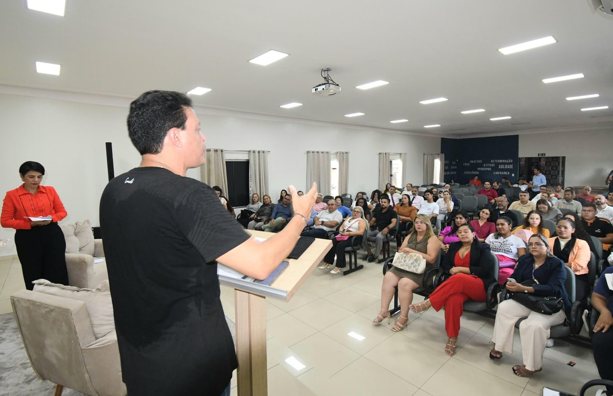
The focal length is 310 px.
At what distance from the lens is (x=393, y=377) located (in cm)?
247

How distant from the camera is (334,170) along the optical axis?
1060 centimetres

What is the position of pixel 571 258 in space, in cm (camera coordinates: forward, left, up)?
(315, -277, -63)

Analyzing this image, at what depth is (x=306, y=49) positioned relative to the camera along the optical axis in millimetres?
3548

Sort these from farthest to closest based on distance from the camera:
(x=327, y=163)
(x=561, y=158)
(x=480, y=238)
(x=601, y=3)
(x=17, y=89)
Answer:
1. (x=561, y=158)
2. (x=327, y=163)
3. (x=17, y=89)
4. (x=480, y=238)
5. (x=601, y=3)

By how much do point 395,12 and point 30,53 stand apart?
413 centimetres

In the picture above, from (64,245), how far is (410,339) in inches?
147

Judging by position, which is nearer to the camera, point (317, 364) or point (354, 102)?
point (317, 364)

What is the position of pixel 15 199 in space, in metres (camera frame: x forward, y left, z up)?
(3.08, 2.85, -0.01)

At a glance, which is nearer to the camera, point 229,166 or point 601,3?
point 601,3

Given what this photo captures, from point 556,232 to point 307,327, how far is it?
124 inches

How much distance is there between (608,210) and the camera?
15.6 ft

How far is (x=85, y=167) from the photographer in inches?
232

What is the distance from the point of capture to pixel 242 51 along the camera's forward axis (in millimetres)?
3625

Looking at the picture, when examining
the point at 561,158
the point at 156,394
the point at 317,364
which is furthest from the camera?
the point at 561,158

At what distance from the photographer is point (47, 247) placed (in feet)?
10.5

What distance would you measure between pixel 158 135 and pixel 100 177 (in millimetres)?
6380

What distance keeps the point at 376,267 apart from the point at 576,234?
2656mm

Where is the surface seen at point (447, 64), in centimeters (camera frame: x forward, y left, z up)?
(418, -194, 183)

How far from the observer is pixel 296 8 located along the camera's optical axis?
2620mm

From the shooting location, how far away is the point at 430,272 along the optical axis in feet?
10.5

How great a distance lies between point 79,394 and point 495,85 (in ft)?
22.3
